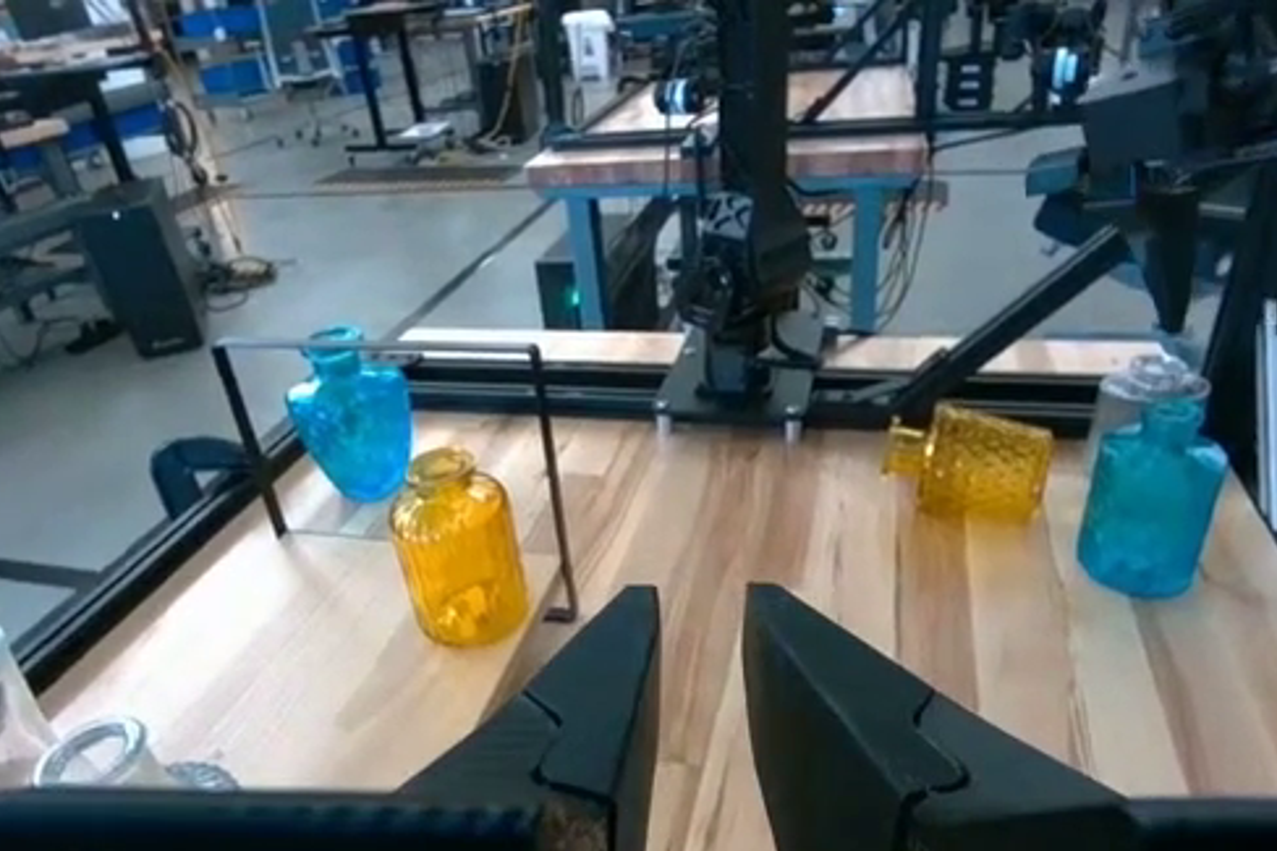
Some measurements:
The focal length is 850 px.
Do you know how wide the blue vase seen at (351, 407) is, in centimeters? It's about 8.6 cm across.
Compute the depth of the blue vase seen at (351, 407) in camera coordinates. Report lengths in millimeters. 622 mm or so.
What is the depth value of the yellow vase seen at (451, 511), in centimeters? I'd estimate 42.0 cm.
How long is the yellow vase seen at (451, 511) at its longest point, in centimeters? I'd put the yellow vase seen at (451, 511) at 10.5 cm.
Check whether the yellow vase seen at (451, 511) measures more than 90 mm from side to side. No.
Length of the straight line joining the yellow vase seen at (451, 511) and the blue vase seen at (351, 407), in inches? They're about 9.6 in apart.
